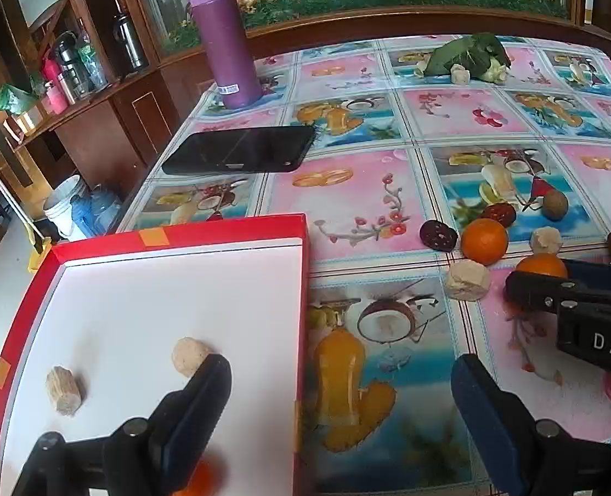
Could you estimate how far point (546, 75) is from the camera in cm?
38.9

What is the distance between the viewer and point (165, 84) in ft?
4.087

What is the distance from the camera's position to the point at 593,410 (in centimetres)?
11.5

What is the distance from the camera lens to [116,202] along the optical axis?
140.0 centimetres

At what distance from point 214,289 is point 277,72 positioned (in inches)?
17.52

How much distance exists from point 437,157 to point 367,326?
7.05 inches

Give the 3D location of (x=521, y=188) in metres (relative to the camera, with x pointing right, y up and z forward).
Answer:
(0.178, 0.053, 0.237)

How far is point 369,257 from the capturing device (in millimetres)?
224

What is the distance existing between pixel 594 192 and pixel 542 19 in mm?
1224

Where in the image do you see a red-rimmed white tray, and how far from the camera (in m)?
(170,240), 0.249 m

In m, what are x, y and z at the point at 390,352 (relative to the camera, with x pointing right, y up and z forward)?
(0.046, -0.057, 0.175)

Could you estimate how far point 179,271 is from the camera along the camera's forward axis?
243mm

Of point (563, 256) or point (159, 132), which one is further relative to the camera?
point (159, 132)

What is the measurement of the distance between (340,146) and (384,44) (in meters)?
0.314

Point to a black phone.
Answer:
(241, 148)

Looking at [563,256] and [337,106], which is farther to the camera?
[337,106]

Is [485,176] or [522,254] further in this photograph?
[485,176]

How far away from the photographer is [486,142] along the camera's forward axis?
0.286 m

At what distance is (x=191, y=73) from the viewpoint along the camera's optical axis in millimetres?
1209

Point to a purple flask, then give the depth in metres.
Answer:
(224,38), 0.390 metres
